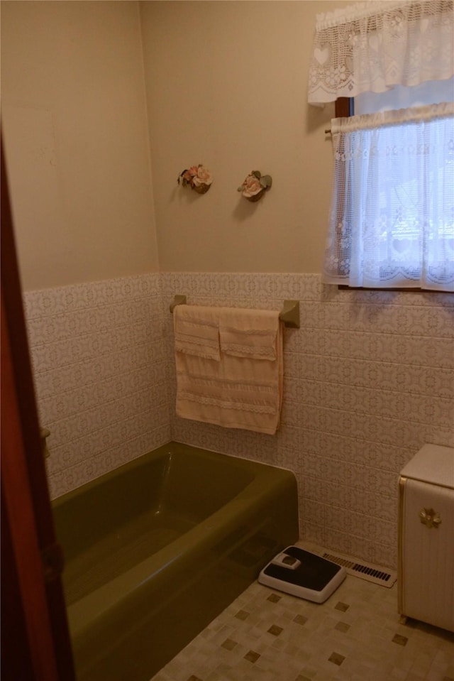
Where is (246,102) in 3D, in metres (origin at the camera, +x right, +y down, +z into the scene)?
(0.08, -1.02, 2.32)

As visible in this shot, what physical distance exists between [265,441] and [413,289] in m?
1.01

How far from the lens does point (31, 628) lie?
734 mm

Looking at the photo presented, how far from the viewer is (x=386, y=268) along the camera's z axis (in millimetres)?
2021

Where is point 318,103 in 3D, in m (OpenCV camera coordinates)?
(0.35, -0.90, 2.06)

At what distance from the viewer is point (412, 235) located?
1940 millimetres

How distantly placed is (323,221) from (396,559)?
144 centimetres

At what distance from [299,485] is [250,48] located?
1926mm

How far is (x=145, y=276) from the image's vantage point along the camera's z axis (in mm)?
2715

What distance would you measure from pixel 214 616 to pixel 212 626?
1.7 inches

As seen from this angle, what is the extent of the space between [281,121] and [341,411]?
4.08ft

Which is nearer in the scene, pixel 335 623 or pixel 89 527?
pixel 335 623

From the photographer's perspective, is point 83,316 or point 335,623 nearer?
point 335,623

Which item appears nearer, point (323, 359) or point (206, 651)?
point (206, 651)

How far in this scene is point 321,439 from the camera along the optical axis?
2.40m

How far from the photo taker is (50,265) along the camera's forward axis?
226 cm

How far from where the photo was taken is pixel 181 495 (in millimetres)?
2717

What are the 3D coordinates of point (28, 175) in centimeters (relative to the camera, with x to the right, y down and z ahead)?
(-79, -65, 214)

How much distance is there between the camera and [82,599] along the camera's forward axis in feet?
5.73

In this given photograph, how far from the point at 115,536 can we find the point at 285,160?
72.5 inches

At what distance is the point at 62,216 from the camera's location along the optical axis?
2.29 metres
